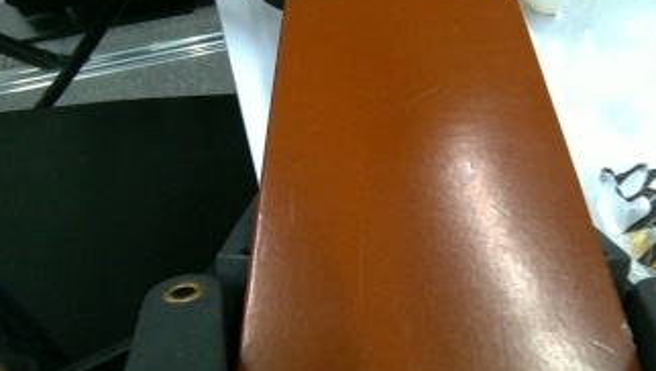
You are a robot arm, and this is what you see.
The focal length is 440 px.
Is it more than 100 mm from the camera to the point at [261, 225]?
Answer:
No
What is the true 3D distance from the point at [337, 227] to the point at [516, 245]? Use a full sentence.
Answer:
The distance from the point at [337, 227] to the point at [516, 245] is 30 mm.
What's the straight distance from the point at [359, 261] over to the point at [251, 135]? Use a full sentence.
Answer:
The point at [359, 261] and the point at [251, 135] sit about 169 mm from each other.
